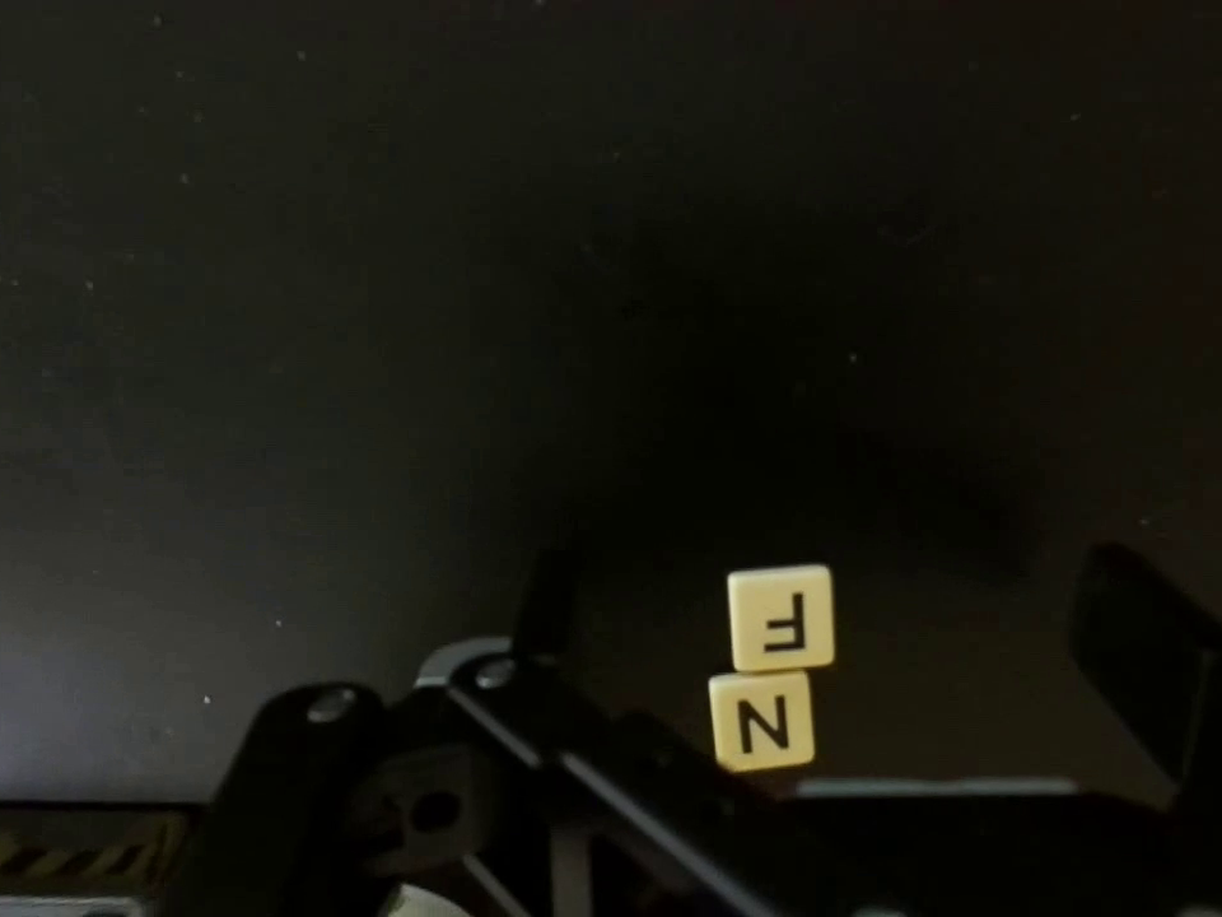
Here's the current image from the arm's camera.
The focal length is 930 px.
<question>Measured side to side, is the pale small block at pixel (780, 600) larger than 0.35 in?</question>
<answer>Yes.</answer>
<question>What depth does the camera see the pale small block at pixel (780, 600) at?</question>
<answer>7.0 in.</answer>
